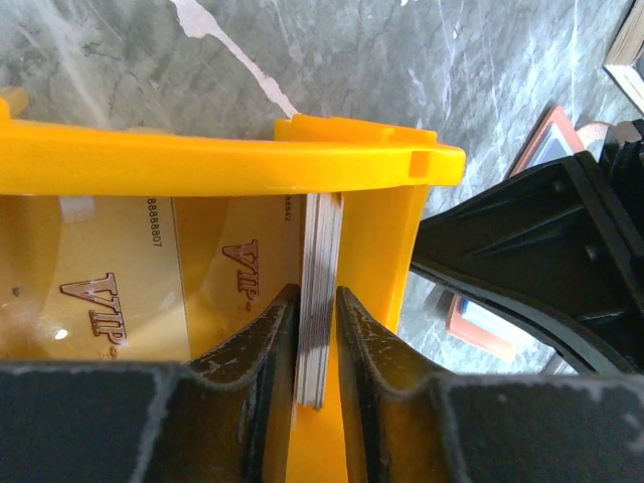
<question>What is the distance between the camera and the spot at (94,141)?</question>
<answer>Roughly 0.073 m.</answer>
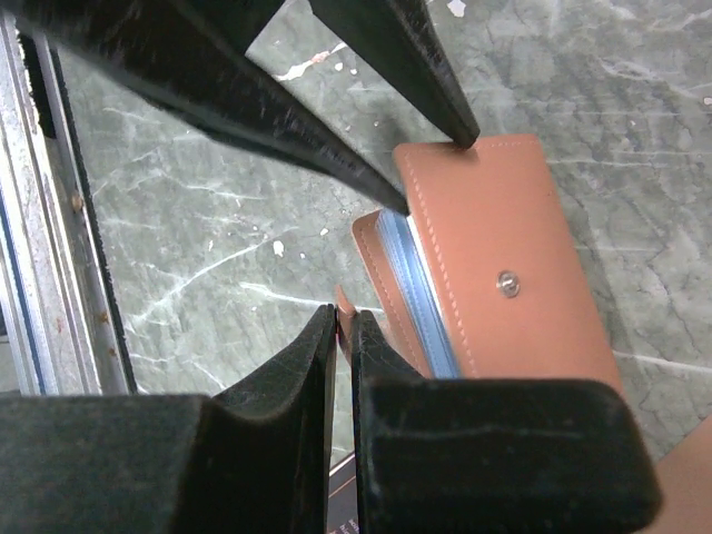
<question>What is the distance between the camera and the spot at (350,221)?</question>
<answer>Roughly 0.216 m.</answer>
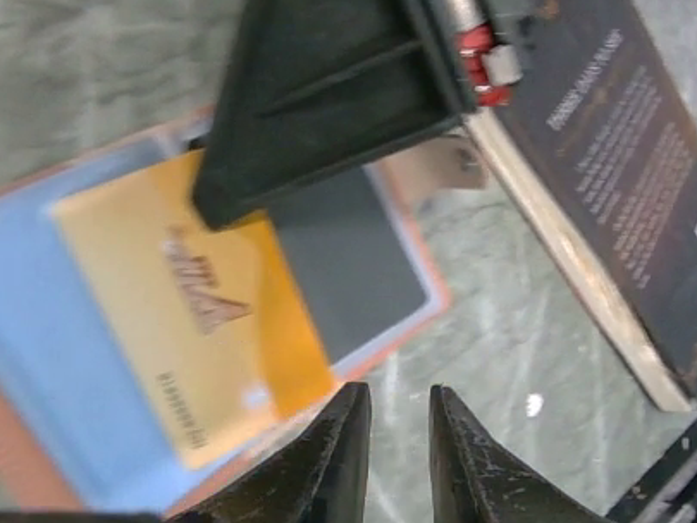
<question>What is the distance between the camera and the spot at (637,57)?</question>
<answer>Roughly 0.350 m.</answer>
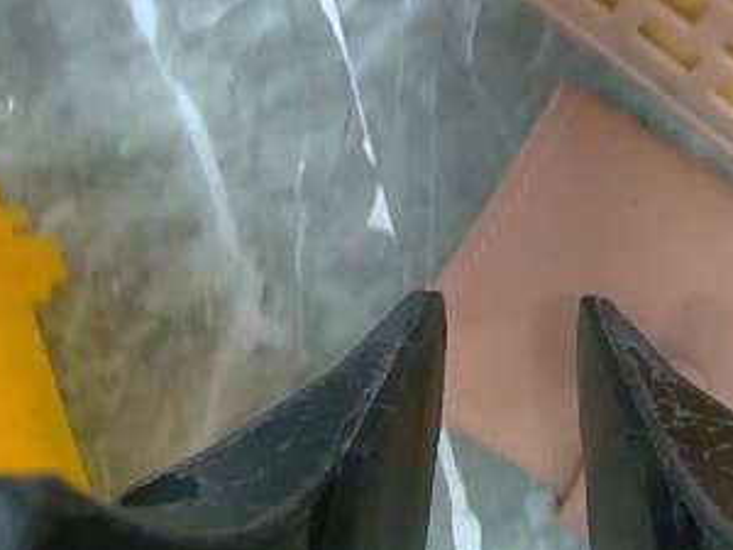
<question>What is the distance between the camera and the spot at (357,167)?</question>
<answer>Roughly 0.214 m.</answer>
